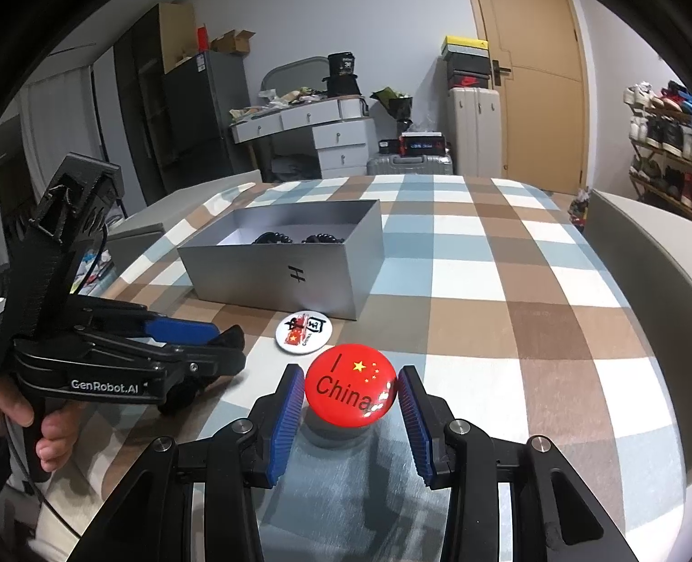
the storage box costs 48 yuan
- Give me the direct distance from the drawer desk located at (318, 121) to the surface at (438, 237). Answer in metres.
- 1.594 m
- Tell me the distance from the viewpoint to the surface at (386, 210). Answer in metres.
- 0.406 m
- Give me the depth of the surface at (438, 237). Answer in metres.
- 0.310 m
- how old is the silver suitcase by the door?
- i can't tell how old it is from a photo.
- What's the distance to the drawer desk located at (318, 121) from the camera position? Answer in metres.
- 1.554 m
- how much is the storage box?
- 48 yuan
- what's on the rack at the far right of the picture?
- pairs of shoes
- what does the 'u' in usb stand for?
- universal
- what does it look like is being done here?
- someone seems to be using hand-held grippers to pick up round badges near a gray box on a table.
